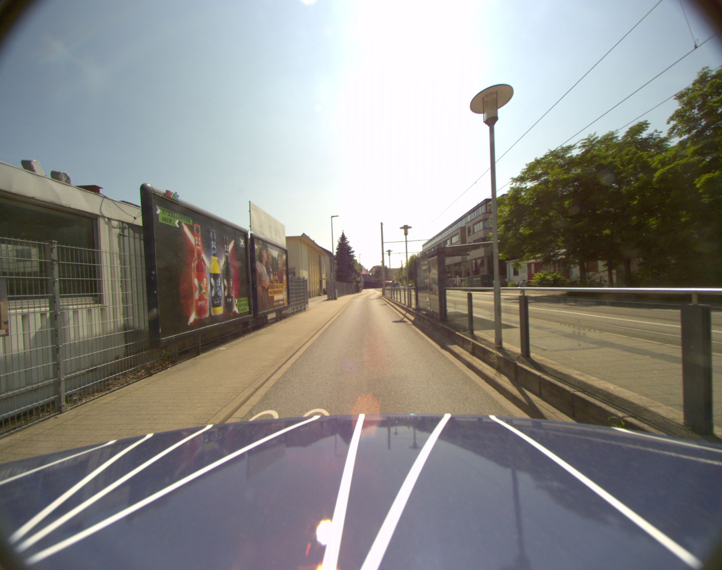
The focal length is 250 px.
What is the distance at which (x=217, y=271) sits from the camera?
247 inches

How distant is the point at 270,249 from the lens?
9.94m

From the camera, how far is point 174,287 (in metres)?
4.86

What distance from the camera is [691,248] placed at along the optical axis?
1263 centimetres

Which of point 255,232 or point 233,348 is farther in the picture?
point 255,232

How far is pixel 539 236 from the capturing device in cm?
2246

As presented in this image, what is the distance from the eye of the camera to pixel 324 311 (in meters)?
16.0

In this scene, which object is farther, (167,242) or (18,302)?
(167,242)

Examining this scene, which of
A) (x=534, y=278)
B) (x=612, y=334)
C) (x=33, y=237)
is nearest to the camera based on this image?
(x=33, y=237)

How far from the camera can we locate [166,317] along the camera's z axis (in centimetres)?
468

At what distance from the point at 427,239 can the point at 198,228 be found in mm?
31683

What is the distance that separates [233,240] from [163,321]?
127 inches

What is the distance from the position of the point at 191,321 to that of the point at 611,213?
24.1m

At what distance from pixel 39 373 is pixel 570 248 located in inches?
974

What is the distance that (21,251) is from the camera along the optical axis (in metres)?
5.33

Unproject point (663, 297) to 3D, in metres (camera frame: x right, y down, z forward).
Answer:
(16.61, 0.51, 13.98)

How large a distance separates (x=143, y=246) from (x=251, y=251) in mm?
4061

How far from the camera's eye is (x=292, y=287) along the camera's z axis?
13.0 metres

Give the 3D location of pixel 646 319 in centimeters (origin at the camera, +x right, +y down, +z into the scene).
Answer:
(901, 100, 805)

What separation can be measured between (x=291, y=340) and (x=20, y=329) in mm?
5176

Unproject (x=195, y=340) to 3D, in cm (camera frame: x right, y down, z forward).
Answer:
(-355, 111, 537)

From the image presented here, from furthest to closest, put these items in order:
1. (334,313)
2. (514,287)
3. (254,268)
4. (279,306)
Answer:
(514,287)
(334,313)
(279,306)
(254,268)

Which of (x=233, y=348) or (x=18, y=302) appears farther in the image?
(x=233, y=348)
